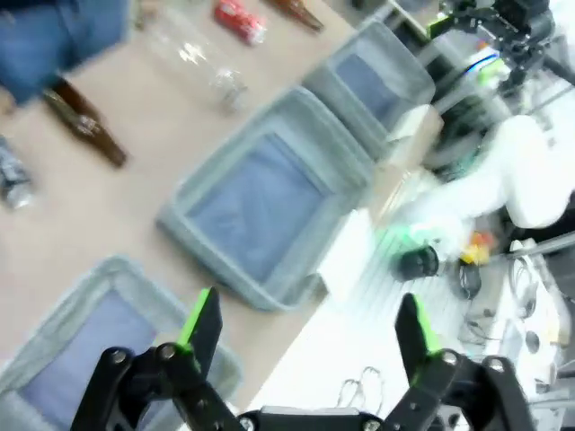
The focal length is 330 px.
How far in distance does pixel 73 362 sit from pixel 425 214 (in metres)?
0.825

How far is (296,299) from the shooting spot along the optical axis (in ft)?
1.397

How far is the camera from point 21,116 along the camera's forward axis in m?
0.386

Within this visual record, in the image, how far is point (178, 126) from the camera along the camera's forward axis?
1.645ft

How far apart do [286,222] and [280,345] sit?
0.647ft

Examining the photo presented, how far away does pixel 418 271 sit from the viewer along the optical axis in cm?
76.3

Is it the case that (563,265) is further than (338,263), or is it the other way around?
(563,265)

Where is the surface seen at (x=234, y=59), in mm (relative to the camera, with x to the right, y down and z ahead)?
(-105, -317, 585)

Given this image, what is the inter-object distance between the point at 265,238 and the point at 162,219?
0.166 meters

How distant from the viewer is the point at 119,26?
0.563 metres

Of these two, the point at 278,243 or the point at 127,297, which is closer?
the point at 127,297

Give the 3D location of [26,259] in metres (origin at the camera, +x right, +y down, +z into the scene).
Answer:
(-0.363, 0.054, 0.348)

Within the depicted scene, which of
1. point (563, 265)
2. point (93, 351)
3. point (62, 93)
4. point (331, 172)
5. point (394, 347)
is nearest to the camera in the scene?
point (93, 351)

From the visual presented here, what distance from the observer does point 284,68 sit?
0.632m

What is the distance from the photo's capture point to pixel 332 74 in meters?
0.525

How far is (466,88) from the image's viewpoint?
4.756 feet

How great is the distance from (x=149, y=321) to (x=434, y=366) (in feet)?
1.299

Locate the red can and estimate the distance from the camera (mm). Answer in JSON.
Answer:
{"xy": [240, 21], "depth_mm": 565}
